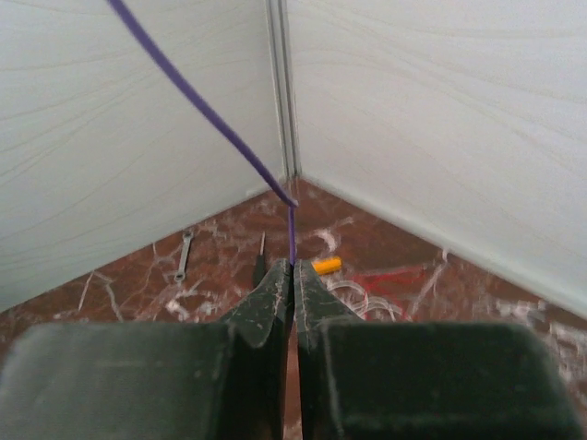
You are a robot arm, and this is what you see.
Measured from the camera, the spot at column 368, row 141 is 70 cm away.
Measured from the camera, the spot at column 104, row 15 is 57 cm away.
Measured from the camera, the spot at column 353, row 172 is 77 cm away.
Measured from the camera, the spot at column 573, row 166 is 44 cm away.
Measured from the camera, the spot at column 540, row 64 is 43 cm away.
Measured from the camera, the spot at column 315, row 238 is 68 cm away.
